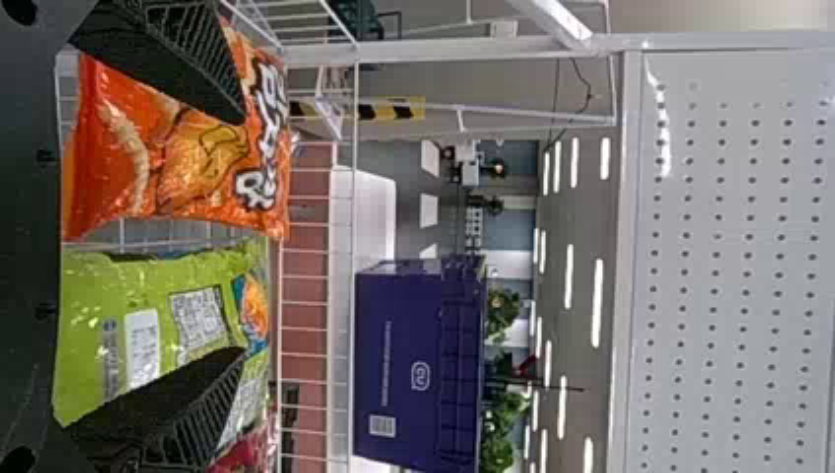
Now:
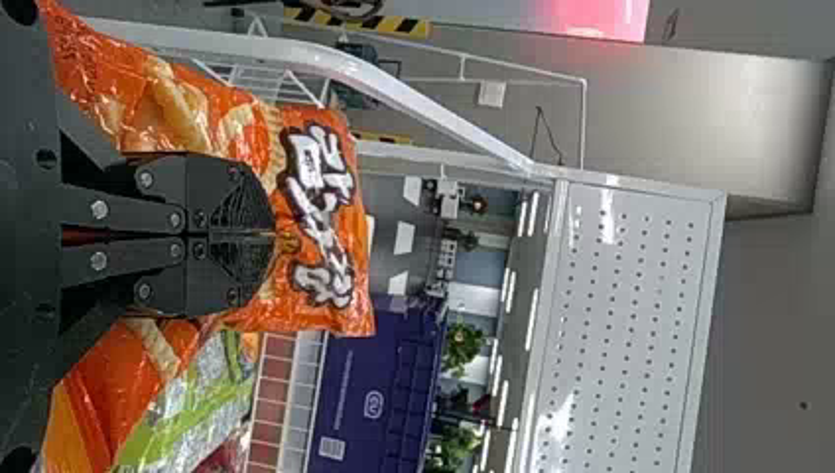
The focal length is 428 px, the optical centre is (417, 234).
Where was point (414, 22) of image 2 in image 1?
out of view
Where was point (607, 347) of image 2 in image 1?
[718, 263]
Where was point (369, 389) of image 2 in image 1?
[413, 360]
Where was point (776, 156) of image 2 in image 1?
out of view
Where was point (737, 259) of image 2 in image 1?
hidden
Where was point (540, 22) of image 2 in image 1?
out of view
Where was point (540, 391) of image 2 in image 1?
[634, 330]
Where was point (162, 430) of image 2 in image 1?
hidden
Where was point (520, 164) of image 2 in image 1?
[578, 37]
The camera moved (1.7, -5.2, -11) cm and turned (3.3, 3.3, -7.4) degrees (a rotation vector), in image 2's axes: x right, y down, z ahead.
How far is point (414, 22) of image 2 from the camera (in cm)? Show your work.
In image 1: out of view, so can't triangulate
Depth ≈ 222.6 cm
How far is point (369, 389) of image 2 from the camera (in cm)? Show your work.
In image 1: (413, 360)
Lens distortion: small
Without the rotation = (413, 360) rotated by (-3.3, -3.3, 7.4) degrees = (370, 384)
Disparity in y = 384 − 389 = -5 px, too small to triangulate
Depth ≈ 115.7 cm
